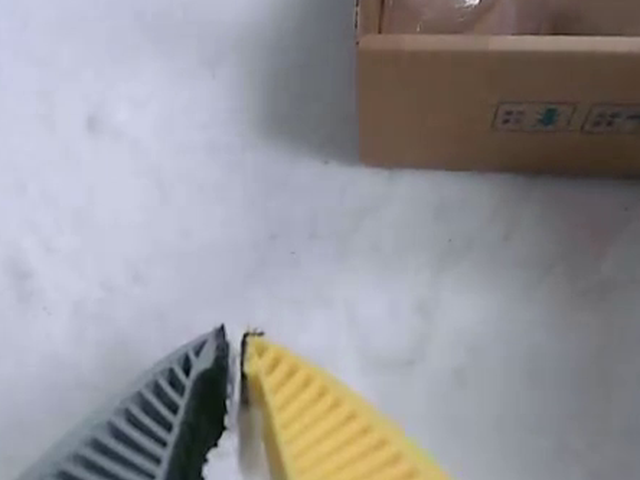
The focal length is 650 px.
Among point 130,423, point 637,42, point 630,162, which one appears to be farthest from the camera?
point 630,162

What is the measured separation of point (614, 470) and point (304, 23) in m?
0.158

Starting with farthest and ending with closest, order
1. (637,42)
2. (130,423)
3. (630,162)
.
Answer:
(630,162) → (637,42) → (130,423)

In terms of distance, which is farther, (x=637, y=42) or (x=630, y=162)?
(x=630, y=162)

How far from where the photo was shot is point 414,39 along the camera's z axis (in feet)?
0.482

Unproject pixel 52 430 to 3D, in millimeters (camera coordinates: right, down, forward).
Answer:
(-72, 51, 171)

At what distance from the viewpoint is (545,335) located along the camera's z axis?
168mm

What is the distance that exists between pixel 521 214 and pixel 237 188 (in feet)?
0.266

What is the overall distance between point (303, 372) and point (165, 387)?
0.084ft

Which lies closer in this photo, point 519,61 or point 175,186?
point 519,61

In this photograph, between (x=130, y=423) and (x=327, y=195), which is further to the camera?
(x=327, y=195)

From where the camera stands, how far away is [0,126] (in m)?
0.216

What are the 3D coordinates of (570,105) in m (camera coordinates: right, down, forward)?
(0.058, -0.031, 0.157)

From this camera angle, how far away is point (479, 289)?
0.572ft

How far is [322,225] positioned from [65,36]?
0.124 metres

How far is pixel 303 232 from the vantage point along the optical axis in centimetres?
18.7

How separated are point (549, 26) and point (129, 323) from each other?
0.507 ft

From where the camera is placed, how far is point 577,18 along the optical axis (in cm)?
20.6

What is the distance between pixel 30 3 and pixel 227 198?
12.2 cm

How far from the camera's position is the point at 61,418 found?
0.172 m

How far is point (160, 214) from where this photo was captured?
19.5cm

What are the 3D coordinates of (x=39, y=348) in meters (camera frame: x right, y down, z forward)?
(-0.080, 0.031, 0.181)

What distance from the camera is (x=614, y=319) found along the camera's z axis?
167 millimetres
